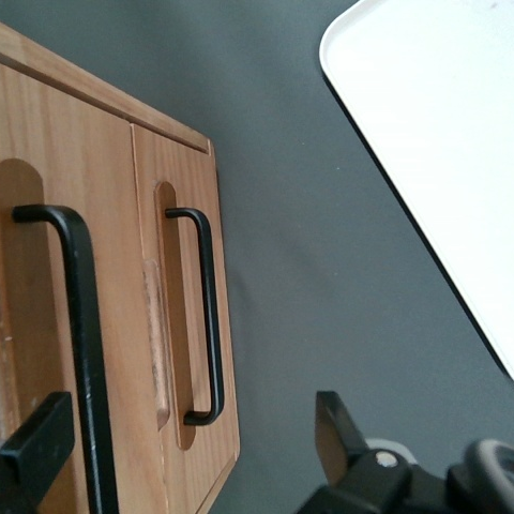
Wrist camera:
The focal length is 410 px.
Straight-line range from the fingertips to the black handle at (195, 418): 18.2 cm.
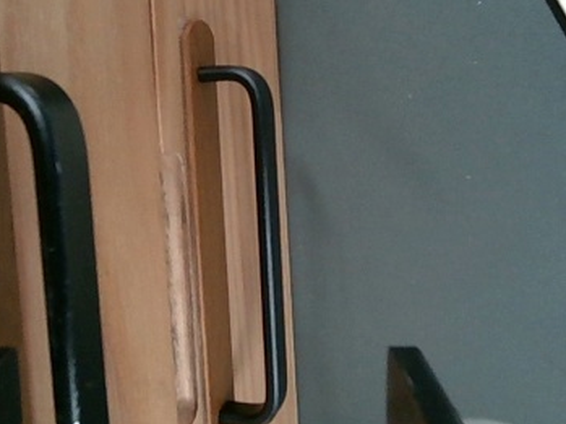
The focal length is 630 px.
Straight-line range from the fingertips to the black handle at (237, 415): 16.1 cm.
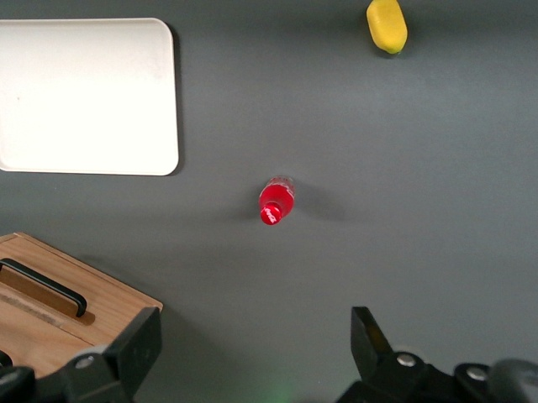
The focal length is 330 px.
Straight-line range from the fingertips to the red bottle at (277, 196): 30.7 cm.
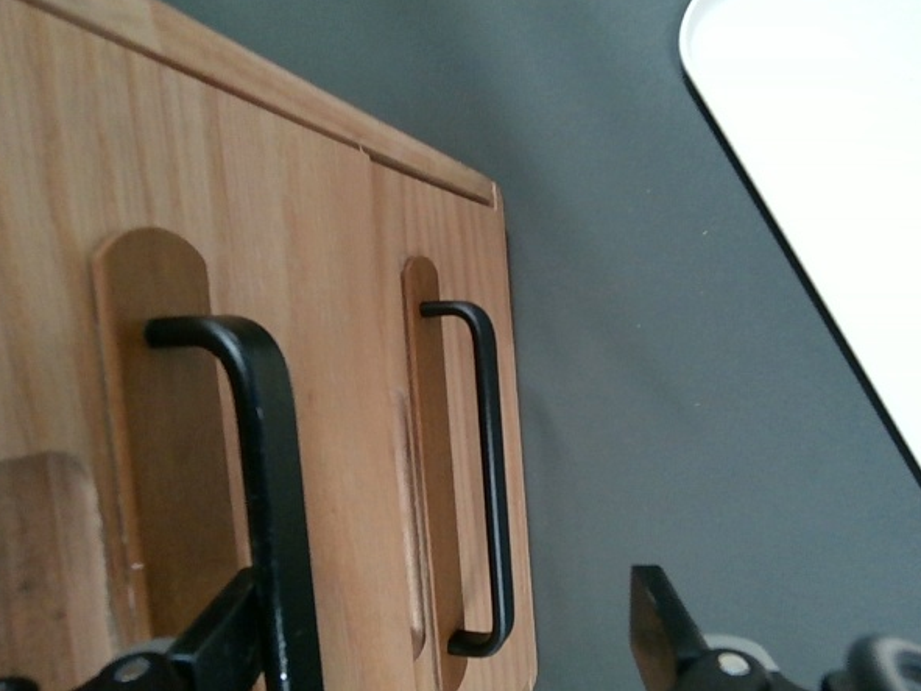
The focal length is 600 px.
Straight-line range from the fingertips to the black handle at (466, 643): 15.6 cm.
